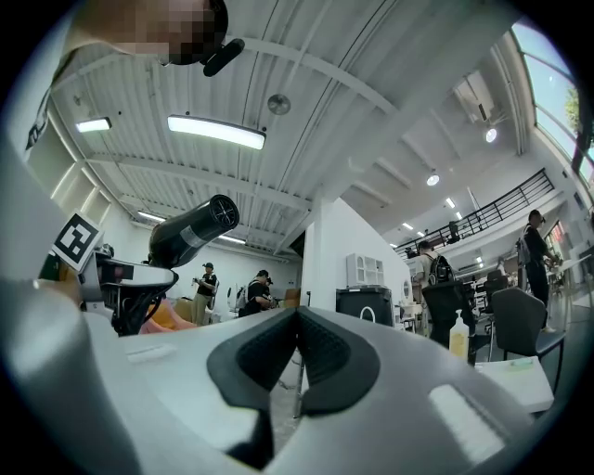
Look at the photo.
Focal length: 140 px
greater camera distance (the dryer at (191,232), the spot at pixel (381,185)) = the spot at pixel (381,185)
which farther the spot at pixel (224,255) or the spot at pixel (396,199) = the spot at pixel (396,199)
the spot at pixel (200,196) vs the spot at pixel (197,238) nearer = the spot at pixel (197,238)
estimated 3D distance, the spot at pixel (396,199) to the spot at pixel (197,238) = 874 cm
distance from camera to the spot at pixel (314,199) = 241 cm
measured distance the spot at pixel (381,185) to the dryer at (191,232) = 783 cm
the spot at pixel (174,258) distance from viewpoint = 20 cm
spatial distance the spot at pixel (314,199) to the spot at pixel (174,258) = 237 cm
